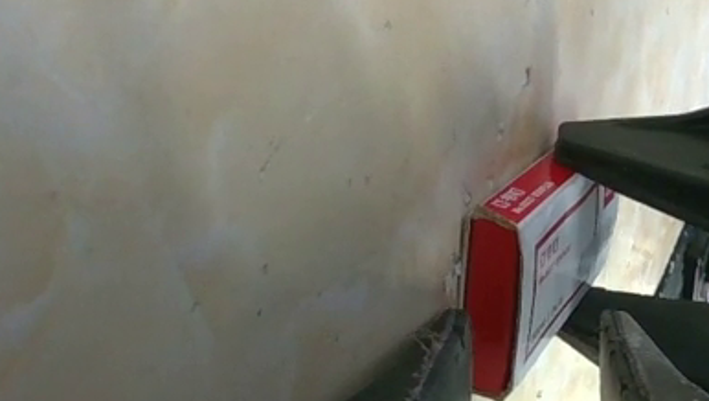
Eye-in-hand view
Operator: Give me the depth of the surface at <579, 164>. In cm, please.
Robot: ~16.4cm
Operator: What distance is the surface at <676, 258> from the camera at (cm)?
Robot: ~40.3cm
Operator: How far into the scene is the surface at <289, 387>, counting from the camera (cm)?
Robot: ~10.8cm
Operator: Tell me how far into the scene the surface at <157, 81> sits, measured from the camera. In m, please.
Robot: ~0.079m
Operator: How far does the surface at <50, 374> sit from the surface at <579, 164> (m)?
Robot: ~0.118m
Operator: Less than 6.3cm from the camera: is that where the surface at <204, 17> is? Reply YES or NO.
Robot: NO
